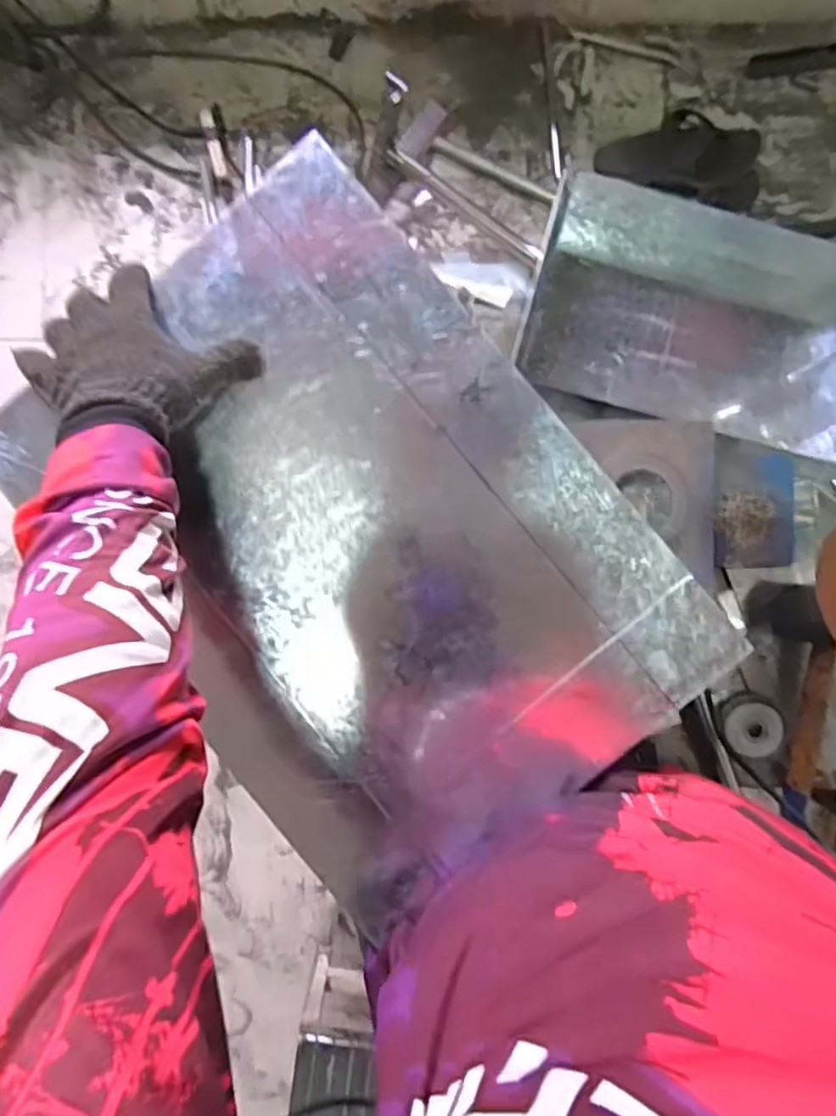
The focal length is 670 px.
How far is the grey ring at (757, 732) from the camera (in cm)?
74.6
